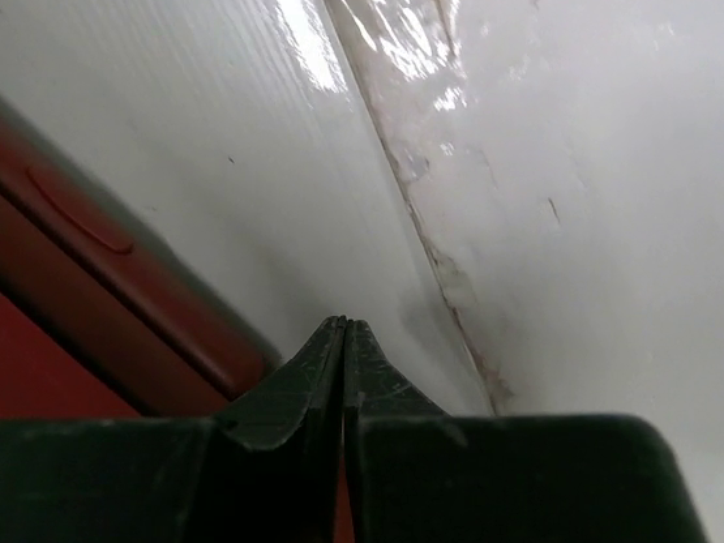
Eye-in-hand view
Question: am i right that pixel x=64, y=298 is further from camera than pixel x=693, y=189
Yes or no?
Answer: yes

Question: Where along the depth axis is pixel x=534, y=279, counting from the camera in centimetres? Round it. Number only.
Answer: 14

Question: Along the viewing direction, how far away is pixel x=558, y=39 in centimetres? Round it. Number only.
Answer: 11

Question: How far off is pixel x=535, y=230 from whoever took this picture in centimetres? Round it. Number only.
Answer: 13

